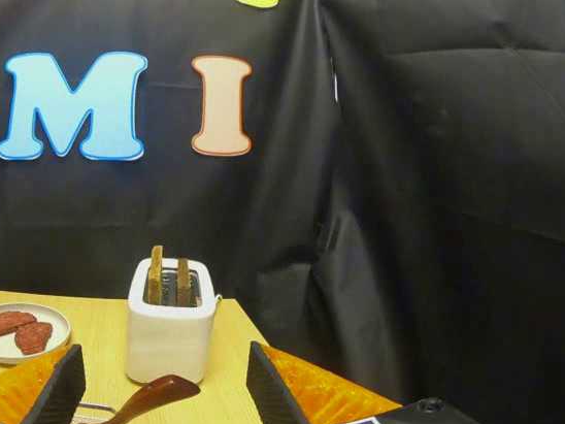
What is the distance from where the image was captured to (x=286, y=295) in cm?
95.9

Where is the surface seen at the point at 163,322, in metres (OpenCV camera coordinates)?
(-0.145, 0.164, 0.385)

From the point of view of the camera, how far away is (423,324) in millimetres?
700

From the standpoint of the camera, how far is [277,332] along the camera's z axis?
0.933m

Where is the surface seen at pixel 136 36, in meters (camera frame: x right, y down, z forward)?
(-0.340, -0.534, 0.694)

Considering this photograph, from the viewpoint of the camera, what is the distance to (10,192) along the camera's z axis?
58.0cm

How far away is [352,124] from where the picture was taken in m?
0.907

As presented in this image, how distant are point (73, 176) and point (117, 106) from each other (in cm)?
22.5

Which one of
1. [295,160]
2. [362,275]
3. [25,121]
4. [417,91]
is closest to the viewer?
[25,121]

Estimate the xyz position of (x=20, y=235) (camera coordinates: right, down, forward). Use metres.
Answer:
(-0.618, 0.068, 0.605)

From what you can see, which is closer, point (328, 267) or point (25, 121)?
point (25, 121)

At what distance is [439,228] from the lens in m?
0.697

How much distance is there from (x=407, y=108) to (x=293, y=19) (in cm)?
53.6

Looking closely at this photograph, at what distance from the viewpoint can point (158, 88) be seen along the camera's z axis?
74.4 cm

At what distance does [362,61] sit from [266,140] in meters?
0.401

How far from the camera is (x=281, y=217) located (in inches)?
37.86

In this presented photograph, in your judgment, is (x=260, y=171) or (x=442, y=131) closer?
(x=442, y=131)

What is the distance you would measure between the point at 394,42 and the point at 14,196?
3.528 feet

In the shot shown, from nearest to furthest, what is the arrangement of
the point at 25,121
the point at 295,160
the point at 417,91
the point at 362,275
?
the point at 25,121 → the point at 417,91 → the point at 362,275 → the point at 295,160

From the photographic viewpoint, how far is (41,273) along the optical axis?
2.119ft

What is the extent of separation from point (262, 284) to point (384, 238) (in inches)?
15.53

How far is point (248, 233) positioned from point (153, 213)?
29.0 centimetres

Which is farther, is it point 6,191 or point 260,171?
point 260,171
